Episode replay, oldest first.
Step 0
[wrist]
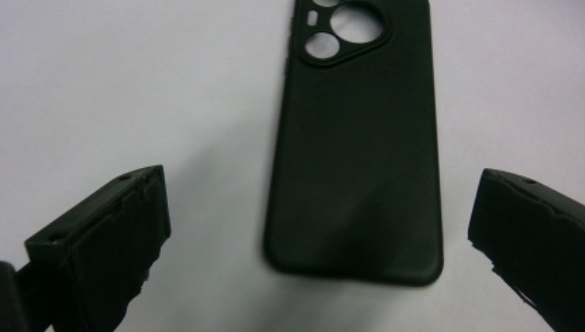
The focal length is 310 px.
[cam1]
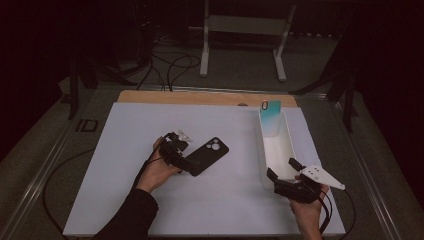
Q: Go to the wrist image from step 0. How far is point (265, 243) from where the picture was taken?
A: About 13.3 cm.
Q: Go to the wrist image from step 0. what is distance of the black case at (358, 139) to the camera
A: It's about 14.6 cm away.
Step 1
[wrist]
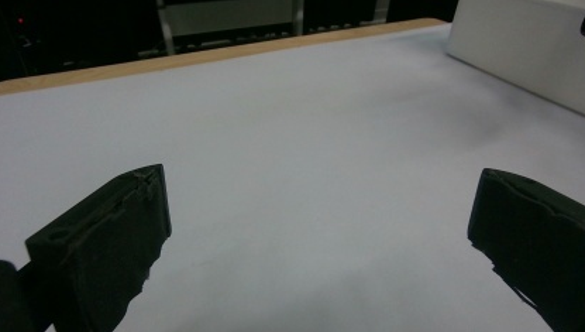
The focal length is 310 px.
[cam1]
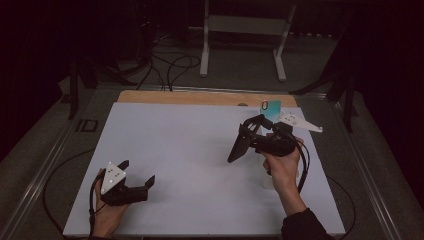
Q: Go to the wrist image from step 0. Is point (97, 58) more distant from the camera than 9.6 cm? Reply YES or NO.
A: YES.
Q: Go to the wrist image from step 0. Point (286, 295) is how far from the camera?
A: The depth is 13.2 cm.
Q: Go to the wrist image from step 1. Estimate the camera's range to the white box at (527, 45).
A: Roughly 35.3 cm from the viewpoint.
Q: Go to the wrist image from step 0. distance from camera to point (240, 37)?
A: That's 17.6 cm.
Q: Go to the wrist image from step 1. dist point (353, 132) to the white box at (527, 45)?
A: 24.7 cm or so.
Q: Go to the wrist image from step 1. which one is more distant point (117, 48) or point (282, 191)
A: Point (117, 48) is deeper.
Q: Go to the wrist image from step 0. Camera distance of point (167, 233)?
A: Around 8.8 cm.
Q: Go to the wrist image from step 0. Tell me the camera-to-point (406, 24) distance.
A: It's about 16.8 cm away.
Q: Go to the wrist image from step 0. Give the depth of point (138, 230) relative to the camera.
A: 7.5 cm, roughly.
